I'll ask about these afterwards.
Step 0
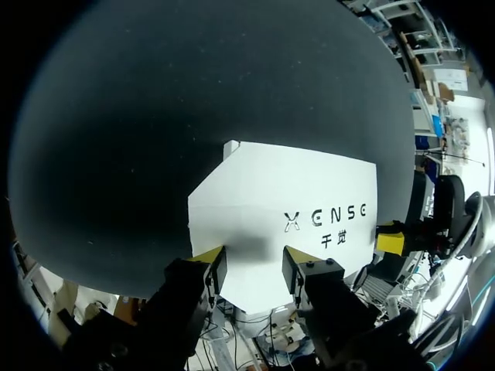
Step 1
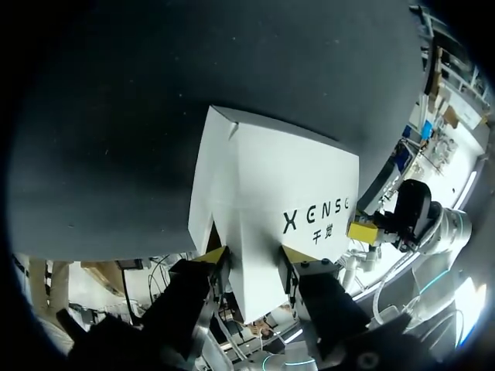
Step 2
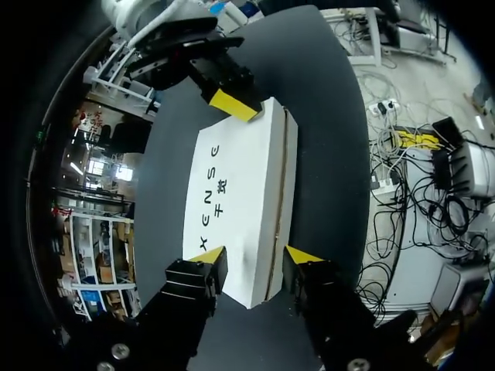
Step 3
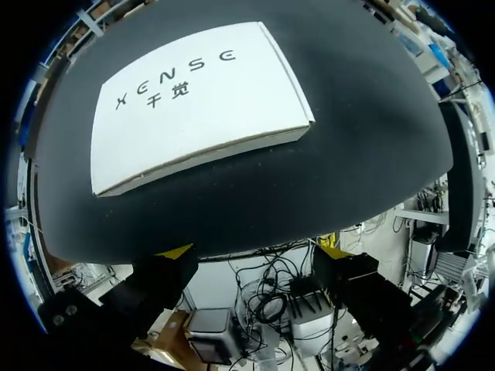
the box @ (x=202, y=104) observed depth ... 9.7cm.
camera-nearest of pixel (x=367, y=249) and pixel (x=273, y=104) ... Pixel (x=273, y=104).
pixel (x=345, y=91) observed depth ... 14.7cm.
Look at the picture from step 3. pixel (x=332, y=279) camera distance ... 7.2cm.
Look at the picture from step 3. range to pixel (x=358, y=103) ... 14.7cm.
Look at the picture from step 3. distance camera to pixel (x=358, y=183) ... 14.4cm.
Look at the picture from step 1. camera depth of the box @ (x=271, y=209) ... 10.5cm.
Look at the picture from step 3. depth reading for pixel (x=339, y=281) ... 6.5cm.
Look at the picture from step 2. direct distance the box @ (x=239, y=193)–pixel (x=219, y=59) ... 13.7cm.
